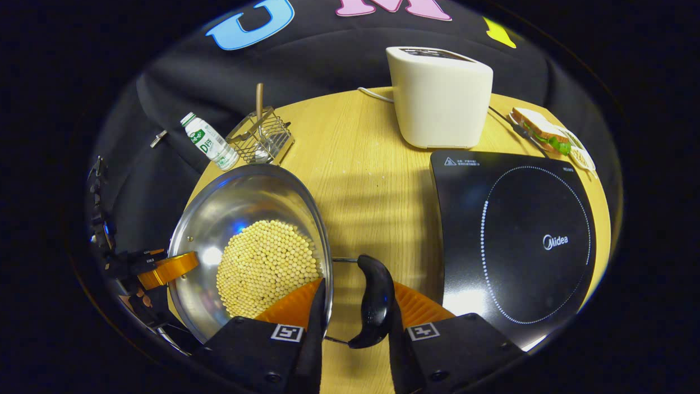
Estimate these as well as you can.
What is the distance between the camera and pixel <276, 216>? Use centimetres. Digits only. 23.0
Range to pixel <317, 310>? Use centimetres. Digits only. 8.8
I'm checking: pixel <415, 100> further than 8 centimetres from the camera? Yes.
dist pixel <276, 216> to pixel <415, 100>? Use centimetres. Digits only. 24.7
